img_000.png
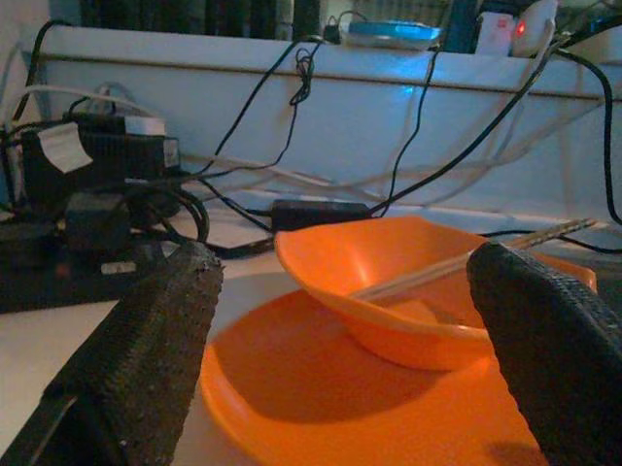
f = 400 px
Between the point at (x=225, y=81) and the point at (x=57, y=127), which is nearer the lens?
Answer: point at (x=57, y=127)
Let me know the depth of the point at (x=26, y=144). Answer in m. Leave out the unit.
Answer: 0.424
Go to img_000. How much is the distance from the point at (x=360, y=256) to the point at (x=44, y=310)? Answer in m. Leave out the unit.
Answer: 0.250
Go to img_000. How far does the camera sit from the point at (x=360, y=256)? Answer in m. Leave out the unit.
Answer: 0.328
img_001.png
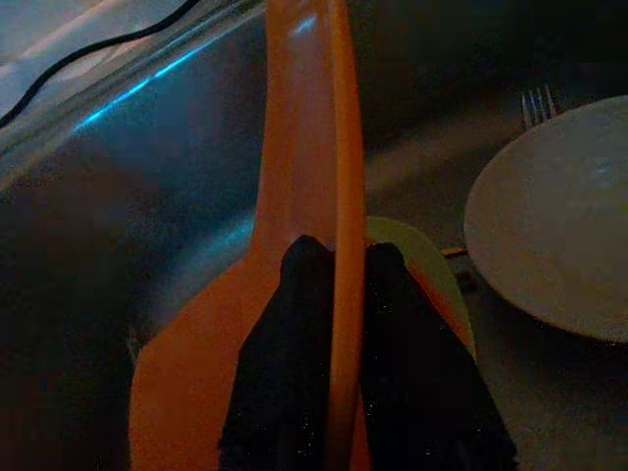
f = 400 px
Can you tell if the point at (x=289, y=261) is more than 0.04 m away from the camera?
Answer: yep
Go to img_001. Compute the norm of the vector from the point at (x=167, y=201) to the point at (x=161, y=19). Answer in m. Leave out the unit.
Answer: 0.149
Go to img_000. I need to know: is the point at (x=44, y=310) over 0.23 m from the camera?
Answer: yep
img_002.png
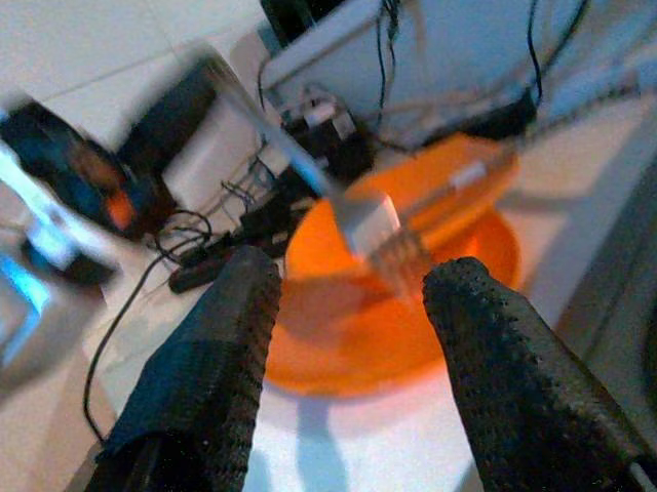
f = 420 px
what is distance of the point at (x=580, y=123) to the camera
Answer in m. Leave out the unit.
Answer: 0.423
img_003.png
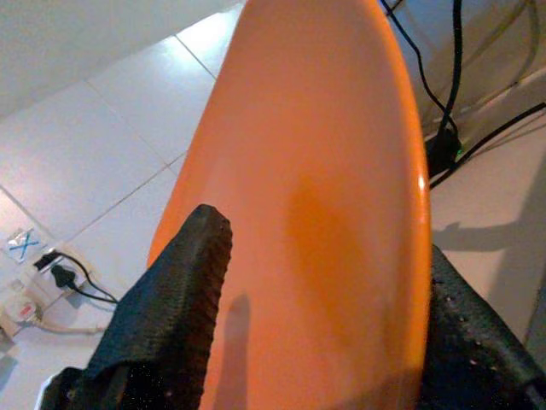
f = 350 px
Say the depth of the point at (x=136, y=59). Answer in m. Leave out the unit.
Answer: 0.903
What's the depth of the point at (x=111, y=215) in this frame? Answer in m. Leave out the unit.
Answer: 0.736
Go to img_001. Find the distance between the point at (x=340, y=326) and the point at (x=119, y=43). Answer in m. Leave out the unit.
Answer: 0.348
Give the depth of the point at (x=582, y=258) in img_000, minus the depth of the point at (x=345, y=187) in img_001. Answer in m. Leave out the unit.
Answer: 0.426
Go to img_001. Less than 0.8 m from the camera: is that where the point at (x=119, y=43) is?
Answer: yep
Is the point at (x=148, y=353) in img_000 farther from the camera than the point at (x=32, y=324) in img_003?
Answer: nope
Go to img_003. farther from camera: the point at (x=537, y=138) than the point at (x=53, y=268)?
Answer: nope
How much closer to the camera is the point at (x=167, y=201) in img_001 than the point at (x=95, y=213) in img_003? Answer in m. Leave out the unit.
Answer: 0.417
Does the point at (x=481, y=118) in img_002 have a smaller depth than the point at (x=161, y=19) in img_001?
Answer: nope
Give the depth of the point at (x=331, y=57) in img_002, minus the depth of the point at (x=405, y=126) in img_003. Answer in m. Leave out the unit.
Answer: 0.600
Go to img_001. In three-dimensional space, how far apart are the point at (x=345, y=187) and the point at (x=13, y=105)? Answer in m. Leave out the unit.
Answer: 0.393
